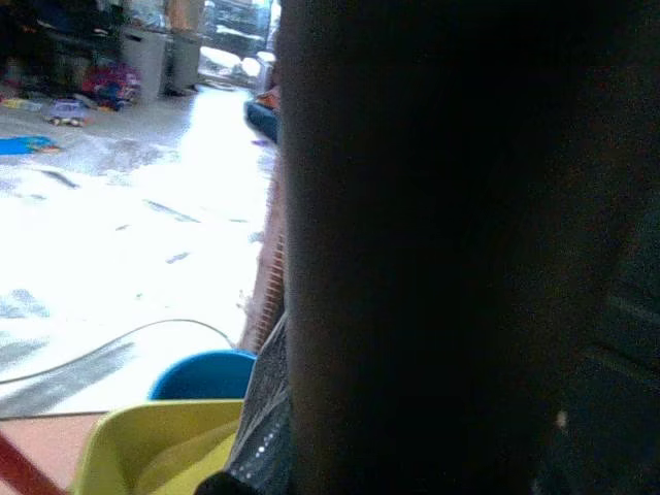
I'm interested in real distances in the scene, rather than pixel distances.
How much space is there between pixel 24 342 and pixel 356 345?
1.217 metres

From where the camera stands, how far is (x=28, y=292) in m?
1.151

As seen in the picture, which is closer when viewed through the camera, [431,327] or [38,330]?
[431,327]

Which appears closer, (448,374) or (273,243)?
(448,374)

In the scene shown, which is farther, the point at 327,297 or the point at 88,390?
the point at 88,390

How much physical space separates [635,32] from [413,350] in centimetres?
4.7

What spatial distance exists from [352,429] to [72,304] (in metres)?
1.304

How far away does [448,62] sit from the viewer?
48mm

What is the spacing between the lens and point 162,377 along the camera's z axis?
2.446 feet

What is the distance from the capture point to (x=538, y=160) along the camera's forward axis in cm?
4.9

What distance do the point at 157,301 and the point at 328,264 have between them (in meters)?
1.306

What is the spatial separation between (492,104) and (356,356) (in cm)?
4.4

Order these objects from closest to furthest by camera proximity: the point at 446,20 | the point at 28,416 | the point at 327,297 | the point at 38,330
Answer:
the point at 446,20, the point at 327,297, the point at 28,416, the point at 38,330

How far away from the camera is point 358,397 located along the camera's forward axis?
0.070 metres

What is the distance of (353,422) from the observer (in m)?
0.070

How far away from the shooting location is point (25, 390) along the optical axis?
909 mm

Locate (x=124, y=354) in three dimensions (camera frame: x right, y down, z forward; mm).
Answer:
(-524, 282, 1054)

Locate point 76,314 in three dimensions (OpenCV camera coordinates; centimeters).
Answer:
(-68.9, 19.4, 112.9)

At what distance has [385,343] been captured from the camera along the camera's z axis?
6.6 cm

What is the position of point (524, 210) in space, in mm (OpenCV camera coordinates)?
(23, -4, 51)

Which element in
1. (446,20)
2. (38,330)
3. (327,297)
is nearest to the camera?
(446,20)

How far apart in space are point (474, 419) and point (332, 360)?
0.079ft

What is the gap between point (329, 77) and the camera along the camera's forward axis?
0.052m
